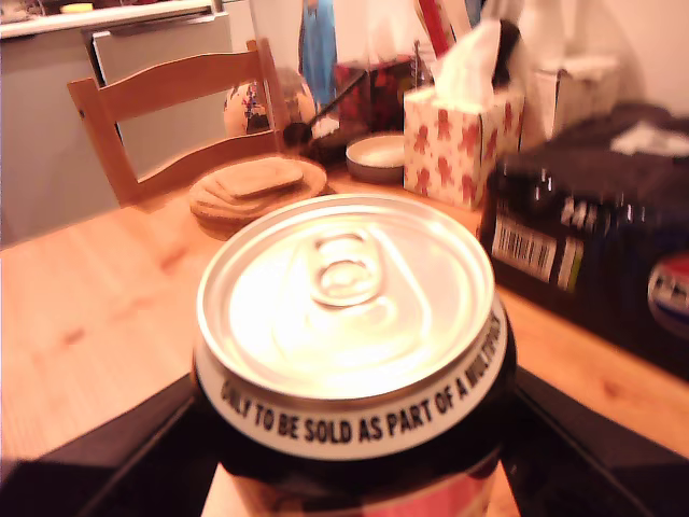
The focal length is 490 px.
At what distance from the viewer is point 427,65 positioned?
0.66 metres

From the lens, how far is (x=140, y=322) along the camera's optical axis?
0.47 meters

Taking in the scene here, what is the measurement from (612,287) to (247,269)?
350 millimetres

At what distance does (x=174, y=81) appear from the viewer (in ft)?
2.32

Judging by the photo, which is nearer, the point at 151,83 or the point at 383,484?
the point at 383,484

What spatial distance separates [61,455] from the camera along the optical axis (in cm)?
8.0

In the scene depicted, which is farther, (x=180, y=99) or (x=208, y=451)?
(x=180, y=99)

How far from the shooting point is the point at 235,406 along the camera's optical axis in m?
0.08

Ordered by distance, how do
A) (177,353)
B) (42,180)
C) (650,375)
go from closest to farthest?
(650,375) → (177,353) → (42,180)

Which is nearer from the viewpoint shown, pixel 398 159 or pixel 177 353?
pixel 177 353

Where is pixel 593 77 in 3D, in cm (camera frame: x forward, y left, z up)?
(53.9, -26.6, 20.3)

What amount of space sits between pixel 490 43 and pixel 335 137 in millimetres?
272

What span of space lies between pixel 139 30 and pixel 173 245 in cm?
110.0

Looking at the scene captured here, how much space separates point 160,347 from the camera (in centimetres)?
43.3

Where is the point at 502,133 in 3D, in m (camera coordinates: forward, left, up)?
(0.571, -0.176, 0.150)

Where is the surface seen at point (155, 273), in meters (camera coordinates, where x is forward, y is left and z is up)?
(0.538, 0.216, -0.013)

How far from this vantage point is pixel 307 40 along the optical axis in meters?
1.05

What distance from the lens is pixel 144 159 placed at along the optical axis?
1.59m

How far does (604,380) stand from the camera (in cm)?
36.3

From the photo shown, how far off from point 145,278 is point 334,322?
1.649 ft

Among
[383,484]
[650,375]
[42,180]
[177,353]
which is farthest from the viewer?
[42,180]

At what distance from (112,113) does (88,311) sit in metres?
0.31
